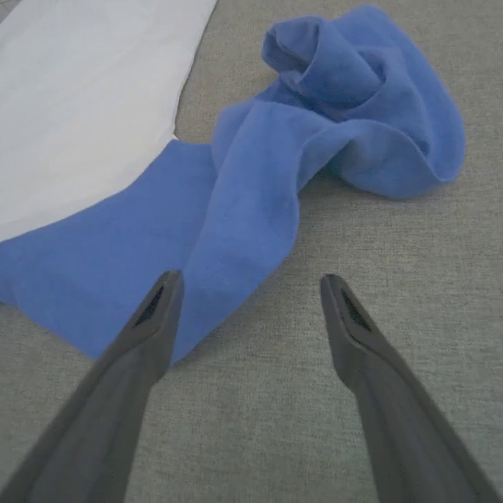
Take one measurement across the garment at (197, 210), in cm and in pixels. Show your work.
True size ≈ 24.7 cm
Opposite edges: (33, 319), (426, 60)
Size in the image = √((426 - 33)² + (319 - 60)²) = 471 px
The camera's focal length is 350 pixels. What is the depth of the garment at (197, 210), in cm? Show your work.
Distance = focal length × true size / size in the image = 350 × 24.7 / 471 = 18.4 cm
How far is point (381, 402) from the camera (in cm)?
7.2
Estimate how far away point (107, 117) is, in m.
0.248
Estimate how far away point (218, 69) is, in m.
0.242
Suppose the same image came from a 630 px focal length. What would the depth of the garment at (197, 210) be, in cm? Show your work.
Distance = focal length × true size / size in the image = 630 × 24.7 / 471 = 33.0 cm
